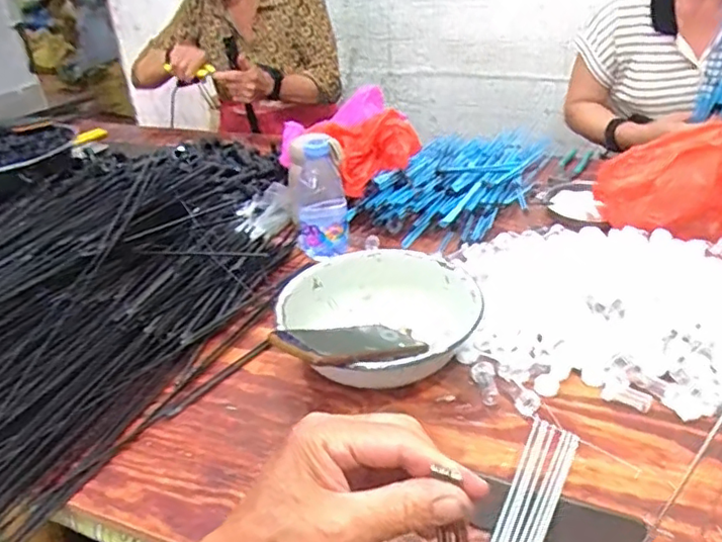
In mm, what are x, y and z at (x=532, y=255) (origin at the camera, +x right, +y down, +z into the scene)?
(219, -20, 794)

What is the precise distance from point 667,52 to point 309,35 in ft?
2.69

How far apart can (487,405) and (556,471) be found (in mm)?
121

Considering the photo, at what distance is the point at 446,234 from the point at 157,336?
1.379 ft

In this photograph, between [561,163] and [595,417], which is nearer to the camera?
[595,417]

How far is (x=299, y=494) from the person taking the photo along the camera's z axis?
29.7cm

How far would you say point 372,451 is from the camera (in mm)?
304

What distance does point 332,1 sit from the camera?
1995mm

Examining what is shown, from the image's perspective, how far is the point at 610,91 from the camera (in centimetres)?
133.1

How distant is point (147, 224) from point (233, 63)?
0.81 meters

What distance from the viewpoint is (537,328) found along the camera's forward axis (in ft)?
2.19

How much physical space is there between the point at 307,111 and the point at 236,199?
74.9 cm

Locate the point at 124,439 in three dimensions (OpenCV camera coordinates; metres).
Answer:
(-0.224, 0.159, 0.587)

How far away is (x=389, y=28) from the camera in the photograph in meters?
1.90

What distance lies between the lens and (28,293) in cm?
67.3

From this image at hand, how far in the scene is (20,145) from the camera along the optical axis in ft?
3.34

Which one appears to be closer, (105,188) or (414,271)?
(414,271)

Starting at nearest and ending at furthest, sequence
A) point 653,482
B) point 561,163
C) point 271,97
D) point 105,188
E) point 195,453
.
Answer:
1. point 653,482
2. point 195,453
3. point 105,188
4. point 561,163
5. point 271,97

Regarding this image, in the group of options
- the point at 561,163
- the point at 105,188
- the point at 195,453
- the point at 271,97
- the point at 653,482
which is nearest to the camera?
the point at 653,482

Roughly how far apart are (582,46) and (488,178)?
1.644 ft

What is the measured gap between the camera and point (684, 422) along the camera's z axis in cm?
56.6

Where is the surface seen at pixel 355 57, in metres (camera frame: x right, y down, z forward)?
(-0.018, -0.682, 1.978)
